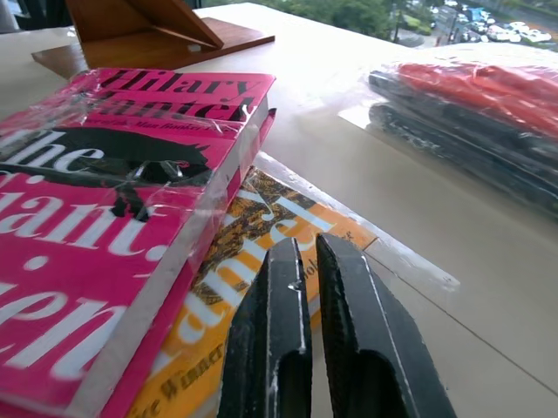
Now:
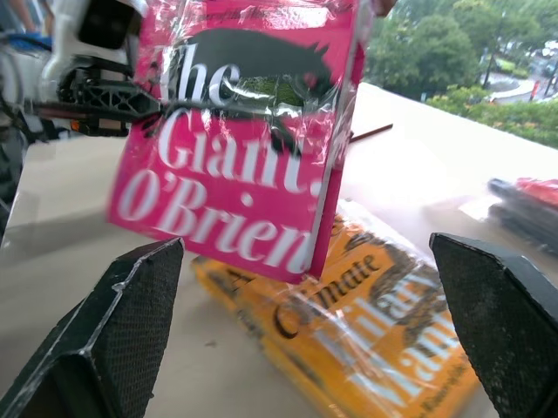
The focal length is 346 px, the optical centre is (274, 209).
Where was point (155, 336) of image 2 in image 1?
on the gripper
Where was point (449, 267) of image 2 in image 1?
on the gripper
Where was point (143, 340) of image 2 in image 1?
on the gripper
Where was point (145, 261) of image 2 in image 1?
on the gripper
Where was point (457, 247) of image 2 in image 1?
on the gripper
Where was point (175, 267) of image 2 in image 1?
on the gripper
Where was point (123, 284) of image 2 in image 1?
on the gripper
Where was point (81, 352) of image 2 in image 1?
on the gripper
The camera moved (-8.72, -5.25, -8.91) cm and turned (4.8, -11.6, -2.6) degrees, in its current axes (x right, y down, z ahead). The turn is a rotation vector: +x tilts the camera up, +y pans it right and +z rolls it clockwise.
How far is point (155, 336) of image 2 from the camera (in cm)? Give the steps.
In image 1: it moves with the camera, so can't triangulate
Depth ≈ 8.0 cm
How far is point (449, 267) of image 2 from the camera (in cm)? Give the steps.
In image 1: it moves with the camera, so can't triangulate
Depth ≈ 9.3 cm
